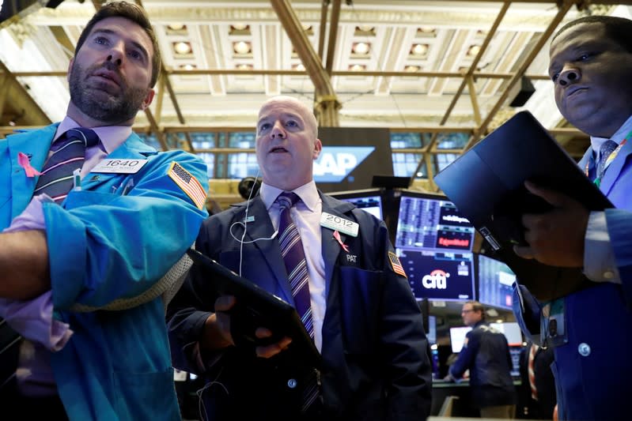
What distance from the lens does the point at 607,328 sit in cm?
128

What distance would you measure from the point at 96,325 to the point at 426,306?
128 inches

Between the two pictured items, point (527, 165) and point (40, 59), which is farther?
point (40, 59)

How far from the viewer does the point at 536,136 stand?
1.14 meters

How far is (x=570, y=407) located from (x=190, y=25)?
955cm

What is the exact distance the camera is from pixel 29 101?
832 cm

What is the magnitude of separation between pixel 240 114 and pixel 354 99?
113 inches

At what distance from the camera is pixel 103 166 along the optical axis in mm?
1383

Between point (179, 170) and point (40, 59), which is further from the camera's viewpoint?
point (40, 59)

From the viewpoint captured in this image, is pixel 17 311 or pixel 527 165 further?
pixel 527 165

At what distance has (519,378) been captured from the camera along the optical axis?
20.9ft

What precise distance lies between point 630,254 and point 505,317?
569 centimetres

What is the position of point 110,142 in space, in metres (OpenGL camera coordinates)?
(-0.65, 0.21, -1.53)

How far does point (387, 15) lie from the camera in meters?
8.58

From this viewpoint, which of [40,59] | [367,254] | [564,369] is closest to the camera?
[564,369]

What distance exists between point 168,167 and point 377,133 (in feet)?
12.7

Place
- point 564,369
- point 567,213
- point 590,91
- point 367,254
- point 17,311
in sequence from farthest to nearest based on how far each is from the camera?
1. point 367,254
2. point 590,91
3. point 564,369
4. point 567,213
5. point 17,311

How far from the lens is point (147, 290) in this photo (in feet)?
3.99

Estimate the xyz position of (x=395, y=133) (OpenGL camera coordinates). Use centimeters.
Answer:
(232, 222, -1405)

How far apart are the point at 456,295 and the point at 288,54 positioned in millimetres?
7431

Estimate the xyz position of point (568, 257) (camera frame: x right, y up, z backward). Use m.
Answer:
(0.61, -0.11, -1.16)

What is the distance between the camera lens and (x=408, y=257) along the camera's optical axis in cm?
443

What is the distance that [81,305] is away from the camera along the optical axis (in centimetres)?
105
